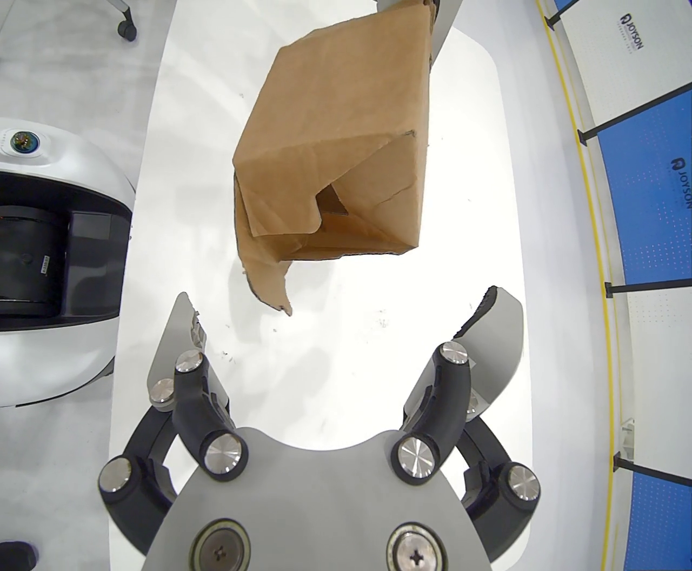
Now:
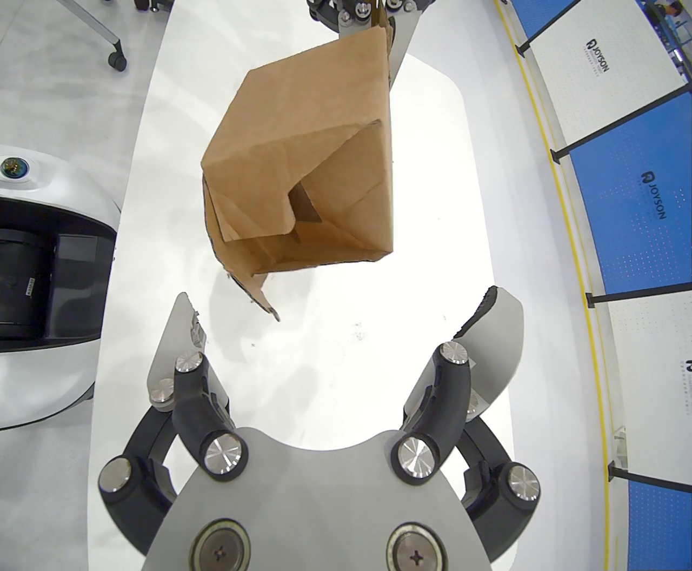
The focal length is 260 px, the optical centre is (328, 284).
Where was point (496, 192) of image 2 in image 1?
[518, 175]
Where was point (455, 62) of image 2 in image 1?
[480, 33]
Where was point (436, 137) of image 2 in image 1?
[466, 111]
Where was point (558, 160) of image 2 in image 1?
[585, 141]
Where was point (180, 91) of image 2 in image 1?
[194, 55]
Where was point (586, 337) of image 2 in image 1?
[602, 328]
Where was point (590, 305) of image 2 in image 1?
[608, 295]
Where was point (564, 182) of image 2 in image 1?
[590, 165]
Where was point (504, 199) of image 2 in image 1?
[527, 182]
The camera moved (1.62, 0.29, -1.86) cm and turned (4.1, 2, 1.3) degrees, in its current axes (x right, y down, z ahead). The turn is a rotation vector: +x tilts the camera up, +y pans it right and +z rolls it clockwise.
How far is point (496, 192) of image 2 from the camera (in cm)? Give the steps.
In image 1: (518, 175)
Lens distortion: too large to triangulate
Estimated depth ~ 165.1 cm
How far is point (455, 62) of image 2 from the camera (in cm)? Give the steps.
In image 1: (480, 33)
Lens distortion: too large to triangulate
Estimated depth ~ 176.5 cm
